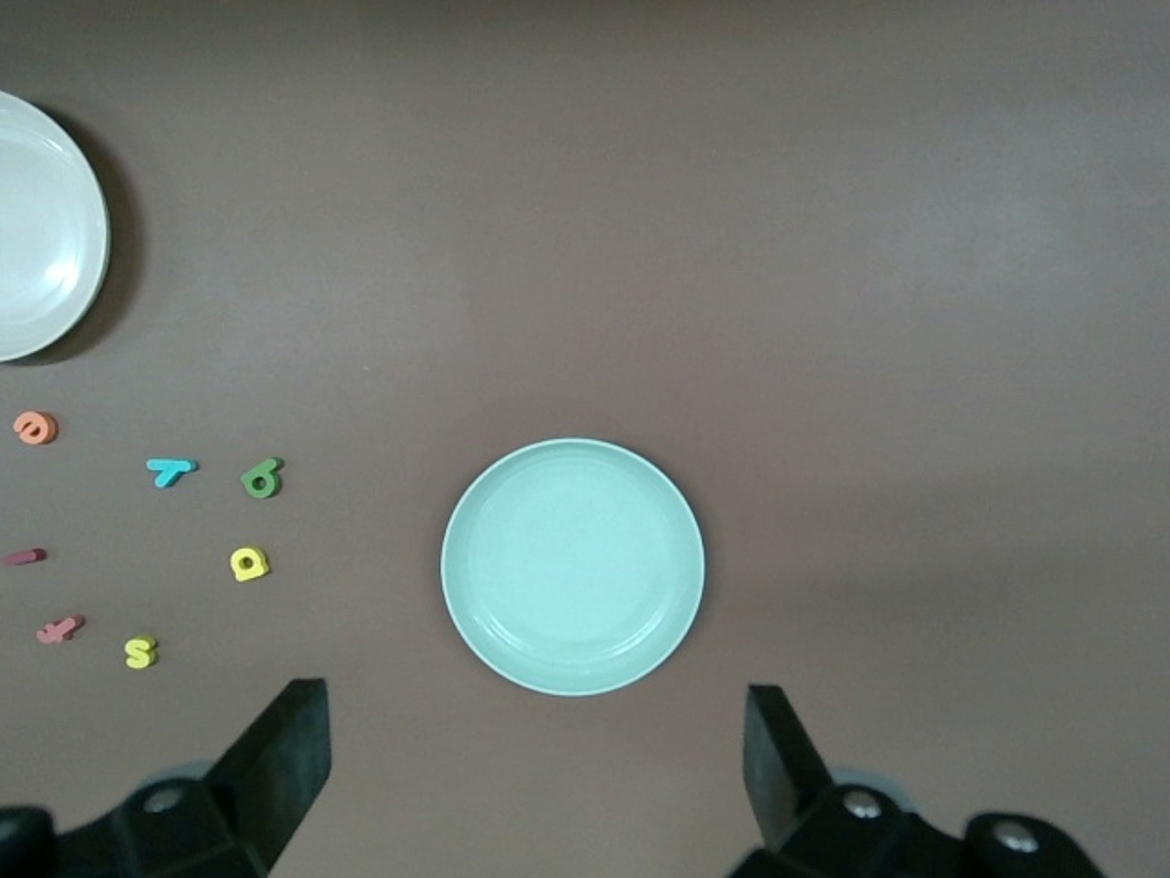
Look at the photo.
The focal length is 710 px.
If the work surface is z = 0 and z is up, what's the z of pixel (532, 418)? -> It's 0 mm up.
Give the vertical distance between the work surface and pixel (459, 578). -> It's 18 mm up.
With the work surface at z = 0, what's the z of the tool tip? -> I'd estimate 389 mm.
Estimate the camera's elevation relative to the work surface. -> It's 546 mm up.
